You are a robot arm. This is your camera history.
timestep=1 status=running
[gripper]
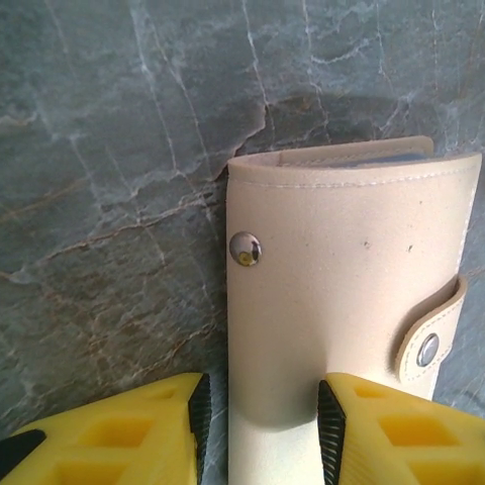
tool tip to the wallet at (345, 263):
3.7 cm.
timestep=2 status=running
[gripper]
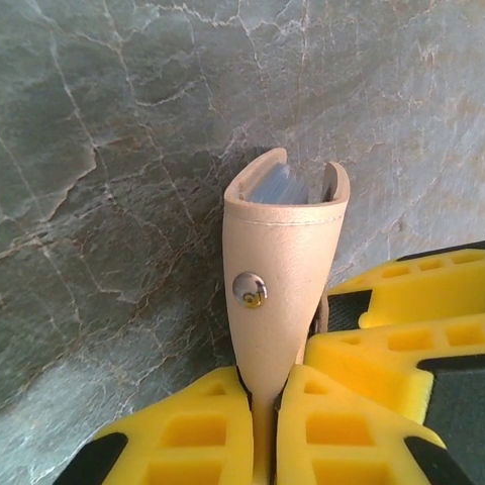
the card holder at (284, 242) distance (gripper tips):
4.0 cm.
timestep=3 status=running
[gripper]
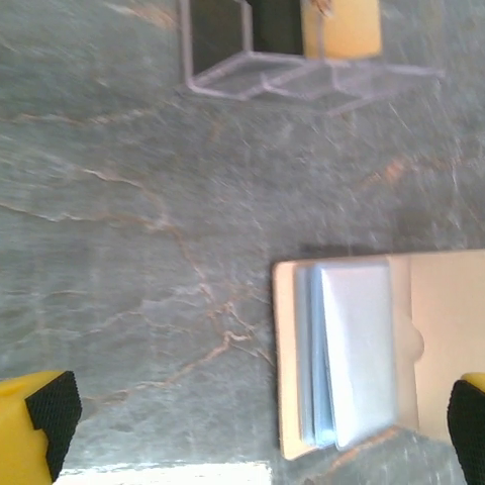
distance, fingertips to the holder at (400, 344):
17.5 cm.
